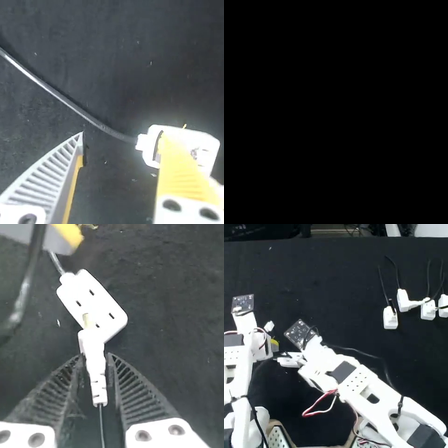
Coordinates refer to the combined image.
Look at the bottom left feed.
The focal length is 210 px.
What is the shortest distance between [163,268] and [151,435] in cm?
13.2

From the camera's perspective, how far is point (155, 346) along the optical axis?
166mm

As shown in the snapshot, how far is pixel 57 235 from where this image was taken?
0.299 ft

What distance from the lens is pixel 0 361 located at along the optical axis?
6.45 inches

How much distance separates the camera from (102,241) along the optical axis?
16.9 cm

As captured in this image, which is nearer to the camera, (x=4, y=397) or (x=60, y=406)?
(x=60, y=406)

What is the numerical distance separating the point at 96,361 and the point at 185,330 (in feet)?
0.267

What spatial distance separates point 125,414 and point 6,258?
153mm

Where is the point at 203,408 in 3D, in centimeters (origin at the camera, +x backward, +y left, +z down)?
(-16.3, -6.9, 5.5)

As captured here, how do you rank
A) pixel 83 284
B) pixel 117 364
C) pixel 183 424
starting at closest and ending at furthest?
1. pixel 183 424
2. pixel 117 364
3. pixel 83 284

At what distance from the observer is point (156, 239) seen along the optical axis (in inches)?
6.70

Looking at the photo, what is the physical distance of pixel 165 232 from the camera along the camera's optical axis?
17.1 cm

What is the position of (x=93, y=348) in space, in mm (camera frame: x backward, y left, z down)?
(-126, 11, 8)

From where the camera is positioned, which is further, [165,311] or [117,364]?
[165,311]

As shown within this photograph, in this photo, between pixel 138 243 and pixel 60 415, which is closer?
pixel 60 415

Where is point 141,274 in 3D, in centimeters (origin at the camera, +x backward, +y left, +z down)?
(-16.9, -2.4, -4.9)

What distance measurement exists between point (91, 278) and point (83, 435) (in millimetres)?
117

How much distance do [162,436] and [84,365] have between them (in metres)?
0.061

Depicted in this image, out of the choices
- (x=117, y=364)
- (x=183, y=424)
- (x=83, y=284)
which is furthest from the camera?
(x=83, y=284)

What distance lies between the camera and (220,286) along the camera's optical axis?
6.66 inches

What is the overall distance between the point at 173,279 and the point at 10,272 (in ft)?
0.424

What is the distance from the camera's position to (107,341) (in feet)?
0.542

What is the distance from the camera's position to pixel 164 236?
0.559 feet
